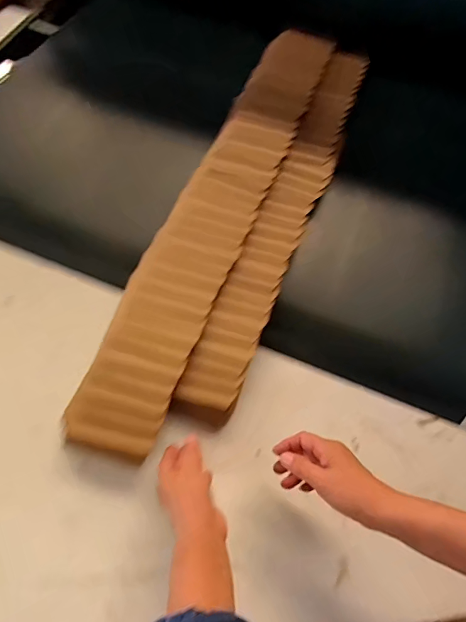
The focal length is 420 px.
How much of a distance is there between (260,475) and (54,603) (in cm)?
29.6

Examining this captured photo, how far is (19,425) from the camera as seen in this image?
57.6 cm

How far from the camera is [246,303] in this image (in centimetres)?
63.9

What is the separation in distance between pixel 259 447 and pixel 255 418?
0.039 meters

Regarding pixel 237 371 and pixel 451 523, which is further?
pixel 237 371

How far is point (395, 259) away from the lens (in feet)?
2.327

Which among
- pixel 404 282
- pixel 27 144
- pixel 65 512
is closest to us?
pixel 65 512

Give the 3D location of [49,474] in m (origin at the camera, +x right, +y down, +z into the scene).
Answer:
(-0.242, 0.216, 0.560)

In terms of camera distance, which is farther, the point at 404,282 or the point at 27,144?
the point at 27,144

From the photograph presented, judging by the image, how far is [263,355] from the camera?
64.8 cm

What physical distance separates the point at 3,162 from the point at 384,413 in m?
0.893

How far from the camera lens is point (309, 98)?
0.829m

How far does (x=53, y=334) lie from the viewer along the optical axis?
0.628 metres

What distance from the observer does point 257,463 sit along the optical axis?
59.3cm

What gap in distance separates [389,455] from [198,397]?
29.0cm

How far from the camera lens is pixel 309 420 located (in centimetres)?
62.2

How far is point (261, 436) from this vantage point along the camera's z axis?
0.608 m

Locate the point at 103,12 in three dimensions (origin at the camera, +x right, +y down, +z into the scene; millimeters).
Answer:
(-266, -613, 871)

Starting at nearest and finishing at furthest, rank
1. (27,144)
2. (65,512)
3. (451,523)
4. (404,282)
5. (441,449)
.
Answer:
1. (451,523)
2. (65,512)
3. (441,449)
4. (404,282)
5. (27,144)

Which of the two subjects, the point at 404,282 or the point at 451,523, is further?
the point at 404,282

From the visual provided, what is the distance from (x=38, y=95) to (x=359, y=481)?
0.994m

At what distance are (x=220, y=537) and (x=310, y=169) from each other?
0.607 m

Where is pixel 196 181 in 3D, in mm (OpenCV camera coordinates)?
(-62, -221, 724)
